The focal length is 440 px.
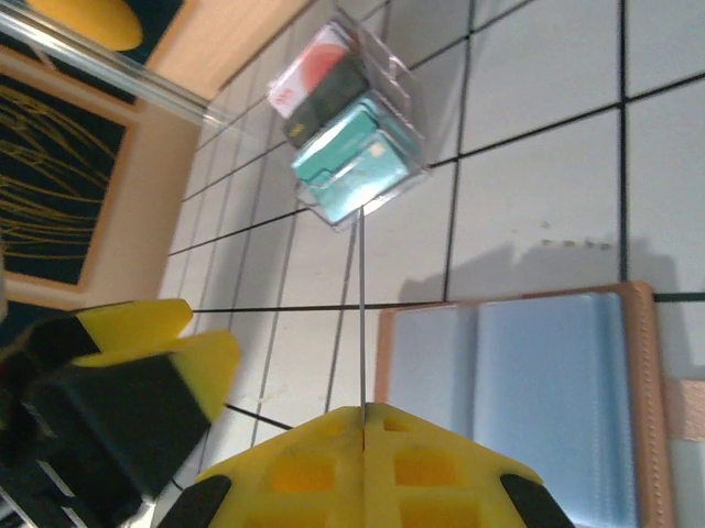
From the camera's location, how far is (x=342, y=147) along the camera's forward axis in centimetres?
32.0

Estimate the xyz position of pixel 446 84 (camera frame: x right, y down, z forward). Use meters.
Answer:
(0.070, -0.136, 0.319)

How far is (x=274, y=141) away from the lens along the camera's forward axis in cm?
53.0

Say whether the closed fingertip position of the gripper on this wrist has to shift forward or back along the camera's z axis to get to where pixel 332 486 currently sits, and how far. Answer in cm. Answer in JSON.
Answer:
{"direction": "back", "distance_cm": 3.2}

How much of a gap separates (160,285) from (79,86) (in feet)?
1.252

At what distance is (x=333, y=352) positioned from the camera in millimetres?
337

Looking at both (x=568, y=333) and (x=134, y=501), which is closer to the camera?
(x=134, y=501)

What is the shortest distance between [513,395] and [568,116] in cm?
15.3

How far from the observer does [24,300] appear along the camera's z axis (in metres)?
0.686

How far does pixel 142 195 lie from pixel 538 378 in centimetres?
79.5

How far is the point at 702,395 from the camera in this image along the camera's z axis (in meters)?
0.162

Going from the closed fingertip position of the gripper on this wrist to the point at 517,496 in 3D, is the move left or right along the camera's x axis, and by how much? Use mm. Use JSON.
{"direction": "right", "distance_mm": 20}

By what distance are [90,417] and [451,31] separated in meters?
0.339

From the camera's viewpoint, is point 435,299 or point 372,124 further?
point 372,124

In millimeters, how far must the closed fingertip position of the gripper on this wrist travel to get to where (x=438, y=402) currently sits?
163

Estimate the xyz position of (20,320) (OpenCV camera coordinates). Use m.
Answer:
(-0.524, 0.082, 0.680)

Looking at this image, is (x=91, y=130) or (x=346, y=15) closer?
(x=346, y=15)

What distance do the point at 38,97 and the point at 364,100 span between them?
0.704m

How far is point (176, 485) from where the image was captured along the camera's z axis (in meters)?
0.481

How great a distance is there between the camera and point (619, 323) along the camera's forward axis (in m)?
0.186

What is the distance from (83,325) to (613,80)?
0.319 meters

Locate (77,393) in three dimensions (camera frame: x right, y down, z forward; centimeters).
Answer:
(-9.4, 4.3, 14.7)

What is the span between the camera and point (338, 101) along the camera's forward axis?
326 millimetres

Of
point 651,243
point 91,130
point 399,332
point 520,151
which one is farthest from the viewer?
point 91,130

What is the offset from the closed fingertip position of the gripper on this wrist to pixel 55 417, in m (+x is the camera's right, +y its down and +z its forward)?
(-0.104, 0.017, 0.054)

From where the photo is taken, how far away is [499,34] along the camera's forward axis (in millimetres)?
291

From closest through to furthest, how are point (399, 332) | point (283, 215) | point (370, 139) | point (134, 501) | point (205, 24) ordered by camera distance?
point (134, 501) → point (399, 332) → point (370, 139) → point (283, 215) → point (205, 24)
